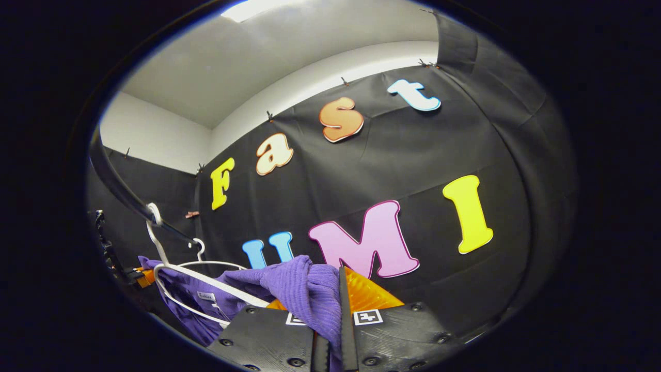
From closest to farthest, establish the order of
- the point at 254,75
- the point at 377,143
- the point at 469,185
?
1. the point at 469,185
2. the point at 377,143
3. the point at 254,75

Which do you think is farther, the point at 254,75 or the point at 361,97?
the point at 254,75

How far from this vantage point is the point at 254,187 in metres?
0.760

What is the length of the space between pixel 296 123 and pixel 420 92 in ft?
2.164

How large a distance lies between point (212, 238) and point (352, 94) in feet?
4.068

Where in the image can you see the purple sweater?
(304,289)

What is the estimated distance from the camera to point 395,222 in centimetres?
48.5

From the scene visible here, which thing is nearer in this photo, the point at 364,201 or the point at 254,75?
the point at 364,201

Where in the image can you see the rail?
[119, 191]

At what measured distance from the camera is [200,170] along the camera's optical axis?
41.07 inches

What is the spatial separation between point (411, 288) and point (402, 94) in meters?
0.898

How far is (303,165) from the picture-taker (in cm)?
68.6

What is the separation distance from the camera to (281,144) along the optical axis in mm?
775

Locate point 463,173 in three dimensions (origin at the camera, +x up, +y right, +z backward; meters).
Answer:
(0.066, 0.454, -0.433)

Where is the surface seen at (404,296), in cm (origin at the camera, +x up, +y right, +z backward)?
(-40.2, 24.3, -40.3)

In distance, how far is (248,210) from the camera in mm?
739

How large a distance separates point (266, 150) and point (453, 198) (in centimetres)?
86.8

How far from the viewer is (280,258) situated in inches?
24.24

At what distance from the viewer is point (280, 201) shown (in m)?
0.685
